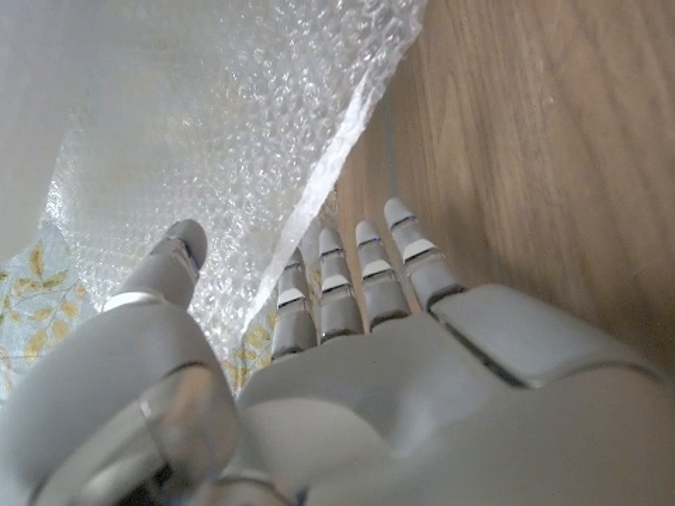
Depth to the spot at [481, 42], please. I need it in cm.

18.4cm

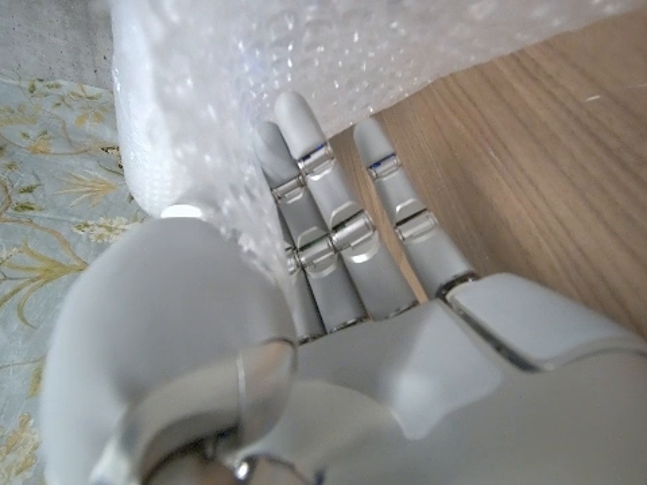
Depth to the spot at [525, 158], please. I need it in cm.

17.8cm

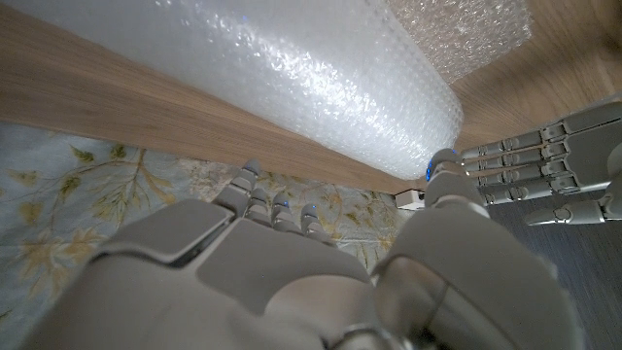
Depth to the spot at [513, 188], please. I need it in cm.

30.6cm

